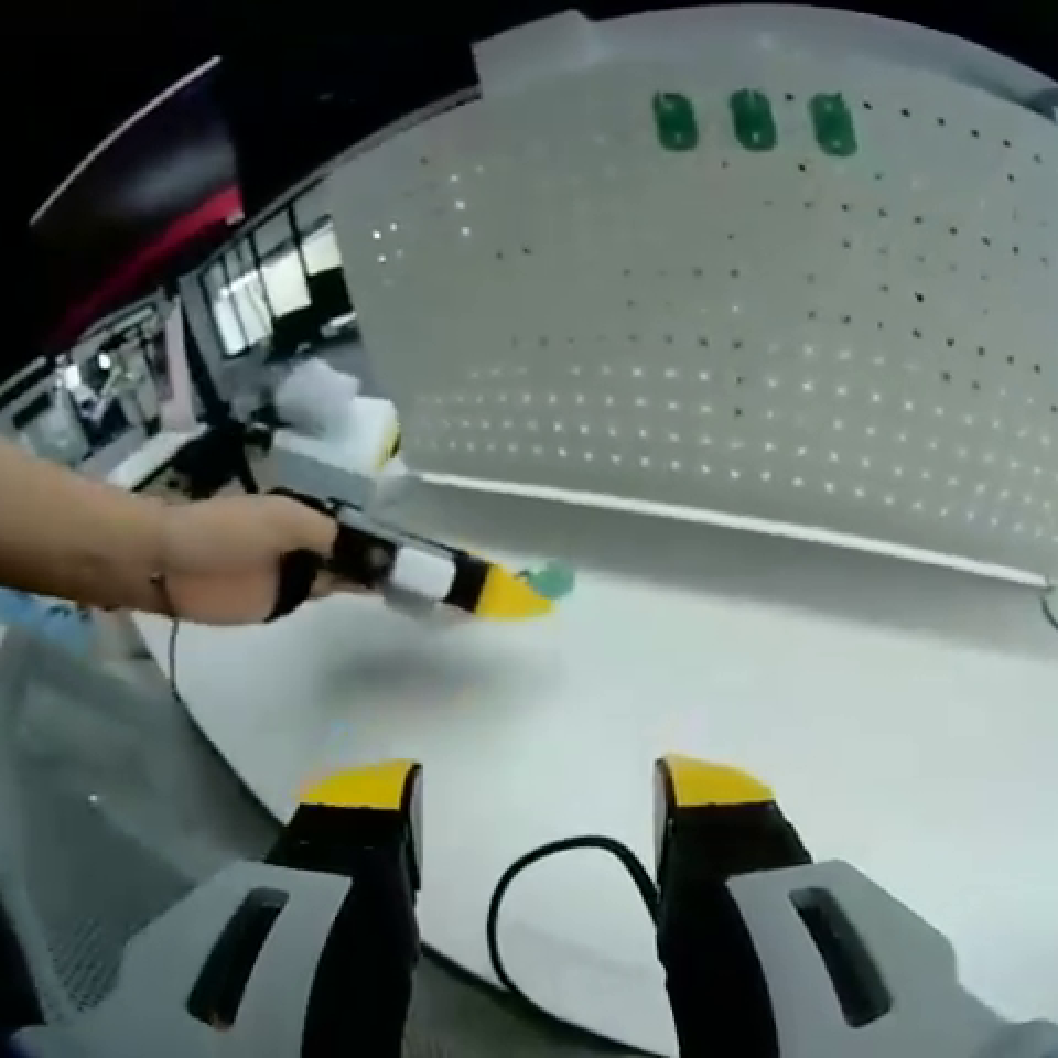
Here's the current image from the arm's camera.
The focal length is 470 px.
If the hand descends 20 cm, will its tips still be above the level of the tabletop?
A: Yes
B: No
B
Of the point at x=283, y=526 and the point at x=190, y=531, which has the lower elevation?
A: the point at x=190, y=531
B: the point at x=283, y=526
B
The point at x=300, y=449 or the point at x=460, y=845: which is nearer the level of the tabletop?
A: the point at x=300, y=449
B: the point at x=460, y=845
B
